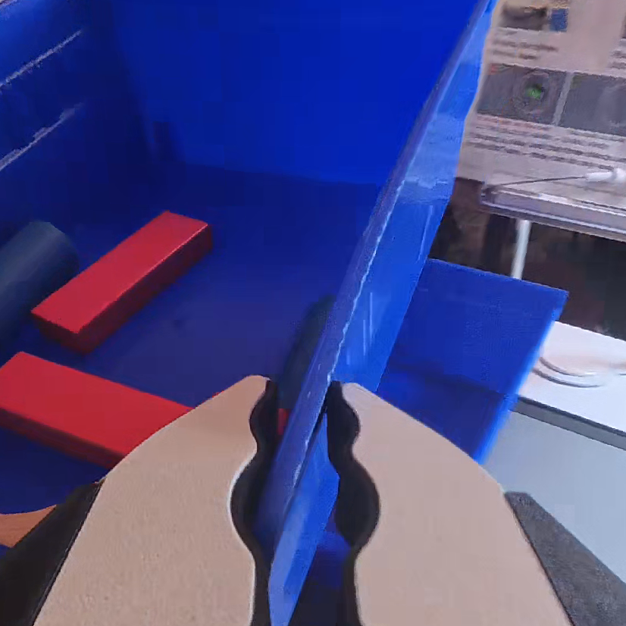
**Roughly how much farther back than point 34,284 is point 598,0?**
21.5cm, approximately.

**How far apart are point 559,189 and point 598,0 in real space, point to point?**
roughly 12.6cm

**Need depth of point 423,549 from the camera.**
About 7.9cm from the camera.

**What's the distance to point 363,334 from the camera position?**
Point 363,334 sits about 15.9cm away.

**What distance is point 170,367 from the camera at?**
About 25.4cm.

